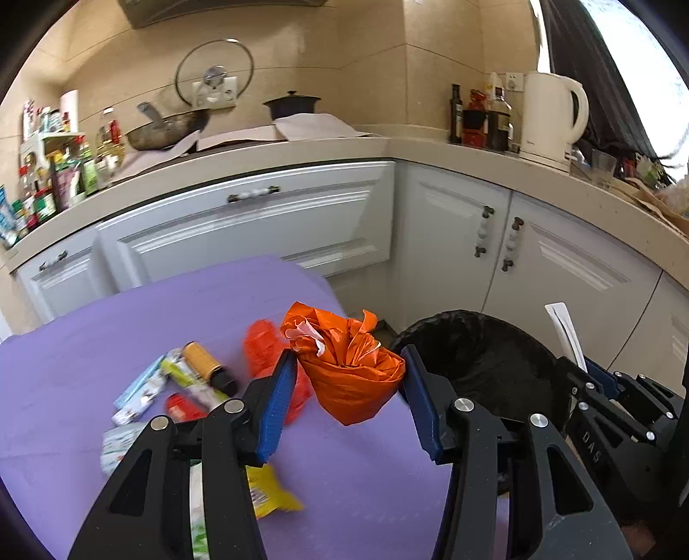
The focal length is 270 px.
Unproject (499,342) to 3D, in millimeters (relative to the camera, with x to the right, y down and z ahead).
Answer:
(248, 87, 374)

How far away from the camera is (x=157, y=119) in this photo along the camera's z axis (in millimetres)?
441

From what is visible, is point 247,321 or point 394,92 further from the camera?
point 394,92

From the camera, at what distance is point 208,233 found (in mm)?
527

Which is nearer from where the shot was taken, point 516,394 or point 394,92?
point 516,394

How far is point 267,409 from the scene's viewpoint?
0.243 ft

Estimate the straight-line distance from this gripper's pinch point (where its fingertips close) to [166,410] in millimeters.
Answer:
167

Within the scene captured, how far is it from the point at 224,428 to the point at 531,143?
2.448 ft

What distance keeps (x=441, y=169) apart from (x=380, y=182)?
17.7 centimetres

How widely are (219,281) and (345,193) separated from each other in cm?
41.8

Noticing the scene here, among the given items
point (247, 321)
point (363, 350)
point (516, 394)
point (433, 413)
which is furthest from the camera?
point (516, 394)

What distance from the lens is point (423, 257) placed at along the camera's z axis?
2.409 ft

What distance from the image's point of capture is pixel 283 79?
85.9cm

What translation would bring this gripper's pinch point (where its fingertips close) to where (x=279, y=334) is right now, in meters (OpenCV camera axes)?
(-0.058, 0.004, 0.087)

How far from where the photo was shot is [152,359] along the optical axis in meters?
0.227

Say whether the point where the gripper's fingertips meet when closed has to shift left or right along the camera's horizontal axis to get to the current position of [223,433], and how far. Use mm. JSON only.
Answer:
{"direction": "left", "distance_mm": 34}

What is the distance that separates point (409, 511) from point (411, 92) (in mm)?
984

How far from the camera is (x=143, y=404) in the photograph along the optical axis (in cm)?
16.8

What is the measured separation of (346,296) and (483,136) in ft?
2.529

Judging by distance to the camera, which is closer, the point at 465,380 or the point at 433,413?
the point at 433,413

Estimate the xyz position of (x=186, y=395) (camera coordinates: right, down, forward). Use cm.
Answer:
(-13.8, 9.1, 18.2)

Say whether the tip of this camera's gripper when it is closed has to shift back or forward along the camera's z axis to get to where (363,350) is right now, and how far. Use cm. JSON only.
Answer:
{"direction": "back", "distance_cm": 2.6}

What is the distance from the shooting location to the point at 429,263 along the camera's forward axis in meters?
0.718

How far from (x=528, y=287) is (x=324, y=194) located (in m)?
0.518

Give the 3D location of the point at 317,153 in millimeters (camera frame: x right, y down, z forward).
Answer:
(-74, -335, 586)

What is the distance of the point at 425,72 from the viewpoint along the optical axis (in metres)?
0.648

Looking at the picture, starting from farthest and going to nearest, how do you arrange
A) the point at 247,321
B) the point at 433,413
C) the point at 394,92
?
1. the point at 394,92
2. the point at 247,321
3. the point at 433,413
